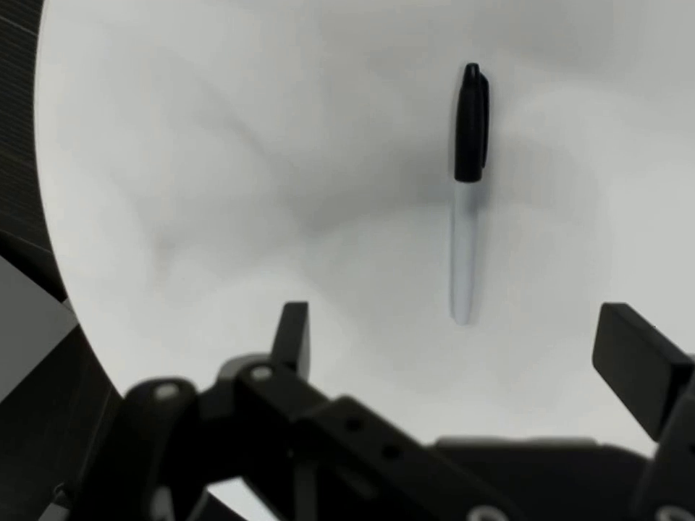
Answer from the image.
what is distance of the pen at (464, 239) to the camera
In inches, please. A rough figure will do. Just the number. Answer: 11
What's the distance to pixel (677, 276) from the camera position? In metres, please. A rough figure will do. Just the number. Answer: 0.29
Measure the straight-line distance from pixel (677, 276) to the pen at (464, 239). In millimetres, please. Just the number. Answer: 117
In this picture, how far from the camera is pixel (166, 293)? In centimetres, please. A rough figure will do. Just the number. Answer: 34
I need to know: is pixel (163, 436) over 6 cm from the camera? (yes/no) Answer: Yes
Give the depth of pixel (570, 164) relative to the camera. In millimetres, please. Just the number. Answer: 267
